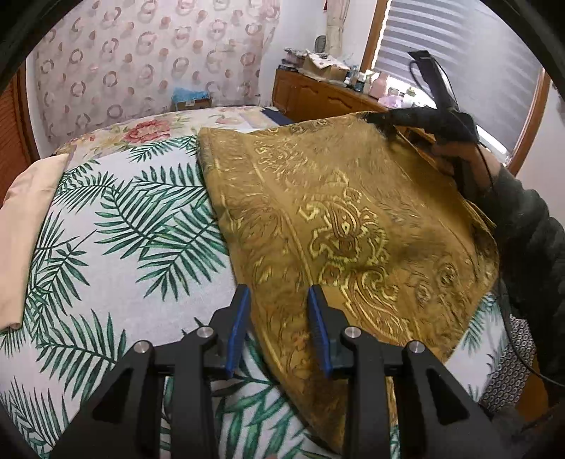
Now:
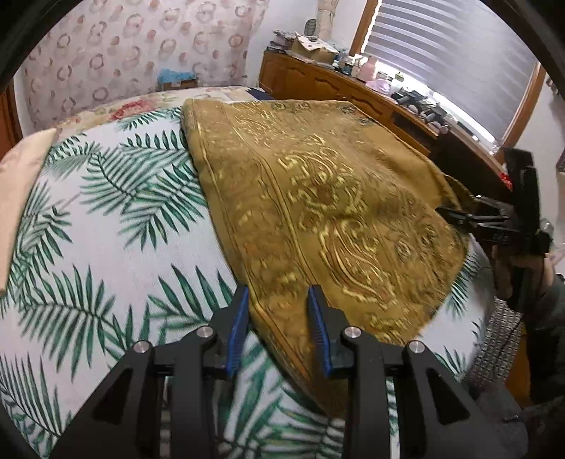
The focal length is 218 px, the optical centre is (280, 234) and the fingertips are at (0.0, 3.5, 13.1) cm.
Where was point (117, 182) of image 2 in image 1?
[133, 222]
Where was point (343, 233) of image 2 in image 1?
[363, 286]
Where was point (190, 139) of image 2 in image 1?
[208, 177]
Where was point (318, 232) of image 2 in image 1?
[339, 285]
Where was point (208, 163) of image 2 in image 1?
[227, 209]
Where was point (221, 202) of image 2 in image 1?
[240, 252]
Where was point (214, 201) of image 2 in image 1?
[234, 250]
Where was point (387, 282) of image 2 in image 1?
[406, 330]
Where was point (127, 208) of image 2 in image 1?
[145, 253]
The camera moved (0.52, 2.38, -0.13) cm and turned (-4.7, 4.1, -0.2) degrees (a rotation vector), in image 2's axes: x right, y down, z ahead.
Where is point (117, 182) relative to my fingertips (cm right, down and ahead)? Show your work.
In image 1: (133, 222)
Lens distortion: too large to triangulate
Estimated depth ≈ 15.8 cm
Right of the camera ≈ -15.3 cm
Down from the camera ≈ -4.9 cm
Offset = (right, down, depth) − fingertips = (-15.3, -4.9, 15.8) − (0.0, 3.5, 13.1) = (-15.3, -8.4, 2.7) cm
Between the fingers? no
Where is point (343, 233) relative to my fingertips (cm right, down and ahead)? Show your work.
In image 1: (363, 286)
Lens distortion: too large to triangulate
Estimated depth ≈ 15.1 cm
Right of the camera = (x − centre x) × depth / focal length = (343 − 280) × 15.1 / 218 = 4.4 cm
Down from the camera = (y − centre y) × depth / focal length = (233 − 234) × 15.1 / 218 = -0.1 cm
Offset = (right, down, depth) − fingertips = (4.4, -0.1, 15.1) − (0.0, 3.5, 13.1) = (4.4, -3.6, 2.0) cm
Between the fingers? no
